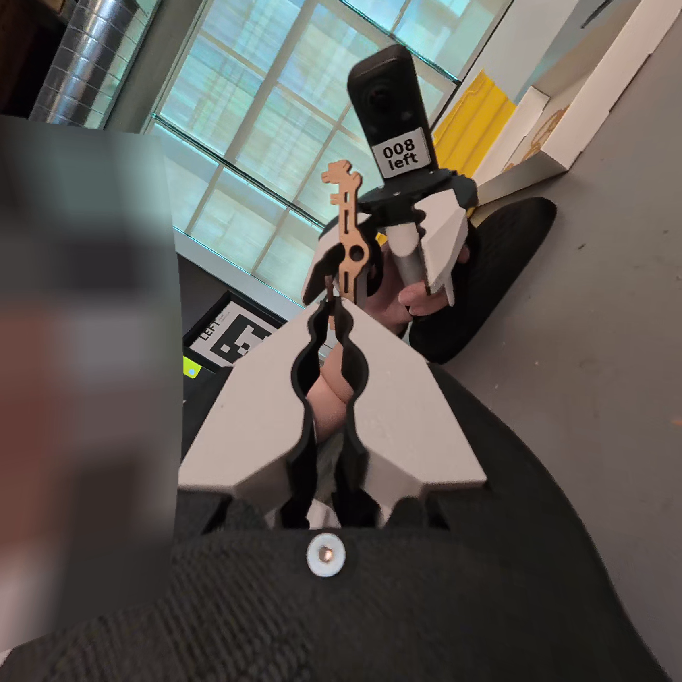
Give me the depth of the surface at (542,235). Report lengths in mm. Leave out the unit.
273
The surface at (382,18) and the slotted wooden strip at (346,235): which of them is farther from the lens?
surface at (382,18)
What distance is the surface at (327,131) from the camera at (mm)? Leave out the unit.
2669
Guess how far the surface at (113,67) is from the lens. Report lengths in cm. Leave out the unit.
192.1
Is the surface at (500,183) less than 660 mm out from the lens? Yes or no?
yes
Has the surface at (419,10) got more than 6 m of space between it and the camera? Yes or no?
no
